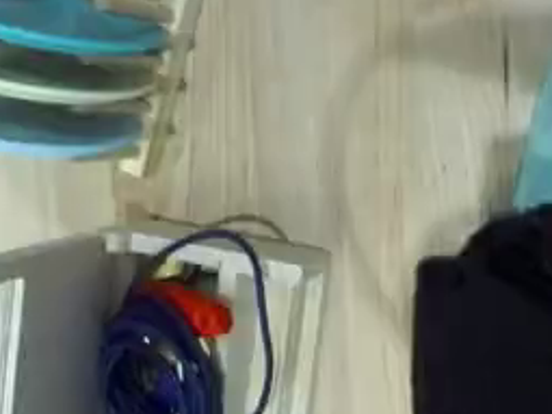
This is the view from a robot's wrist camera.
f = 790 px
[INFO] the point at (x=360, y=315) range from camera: 41.8 centimeters
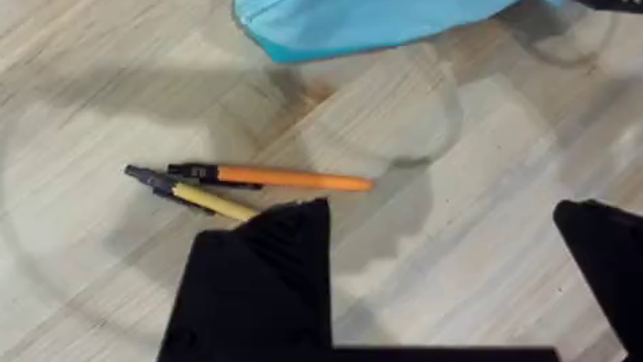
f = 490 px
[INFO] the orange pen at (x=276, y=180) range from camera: 34.7 centimeters
